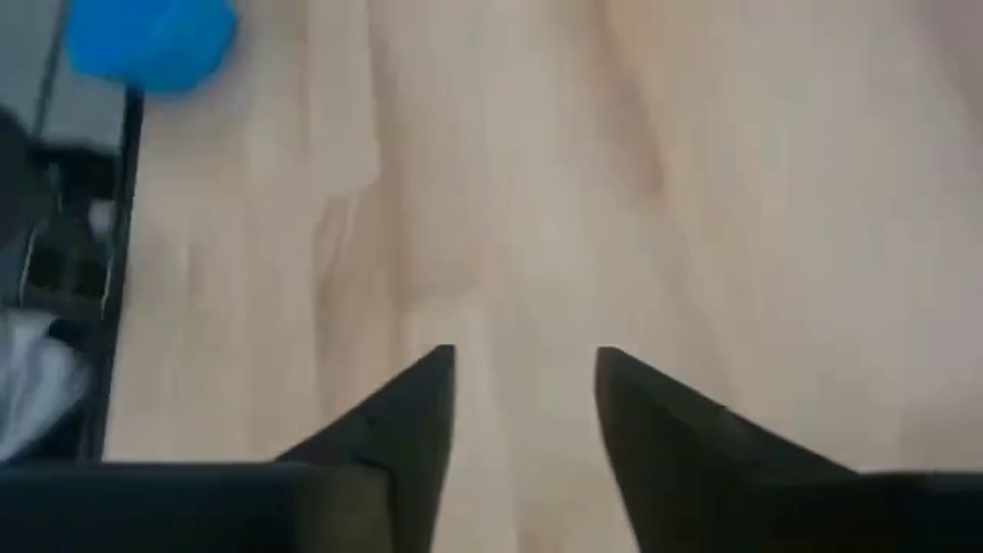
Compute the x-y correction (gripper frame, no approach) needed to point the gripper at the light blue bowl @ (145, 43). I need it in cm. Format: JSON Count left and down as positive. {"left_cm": 24.0, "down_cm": -8.7}
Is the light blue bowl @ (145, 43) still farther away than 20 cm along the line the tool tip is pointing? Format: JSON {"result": true}
